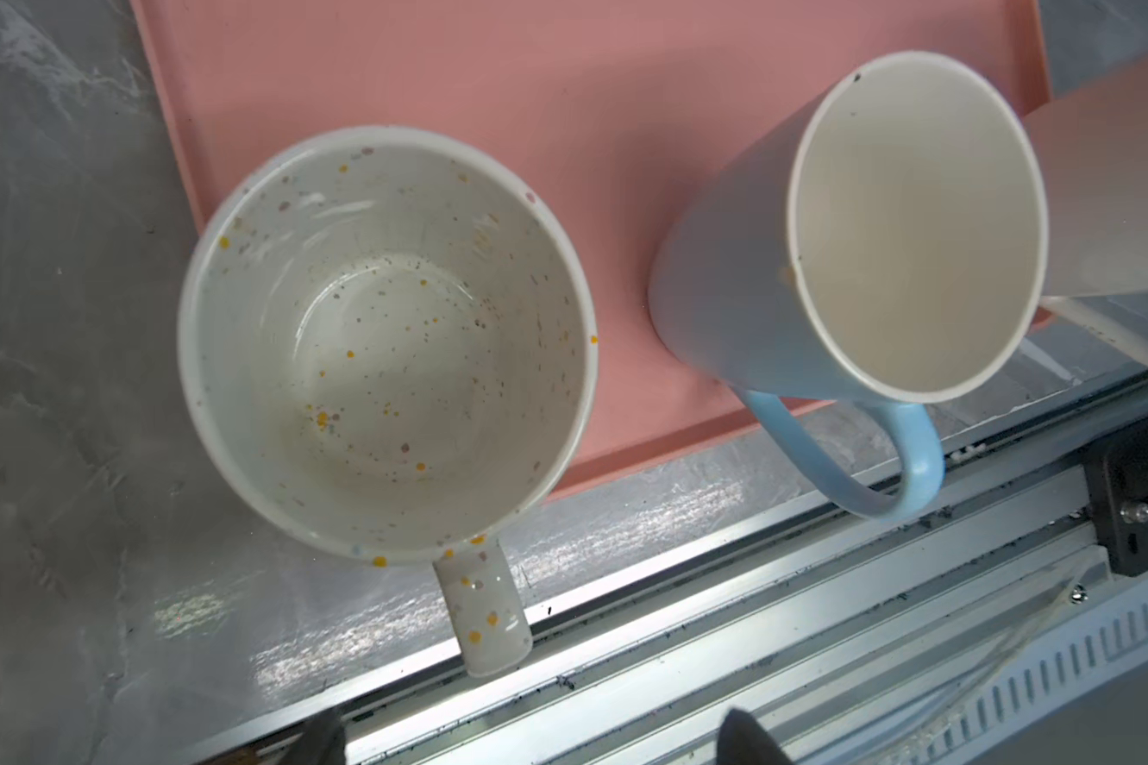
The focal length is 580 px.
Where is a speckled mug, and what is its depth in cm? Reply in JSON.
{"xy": [391, 341], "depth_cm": 20.8}
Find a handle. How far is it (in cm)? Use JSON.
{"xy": [902, 420], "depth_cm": 16.1}
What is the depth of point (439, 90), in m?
0.220
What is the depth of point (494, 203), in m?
0.141
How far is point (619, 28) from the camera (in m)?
0.237
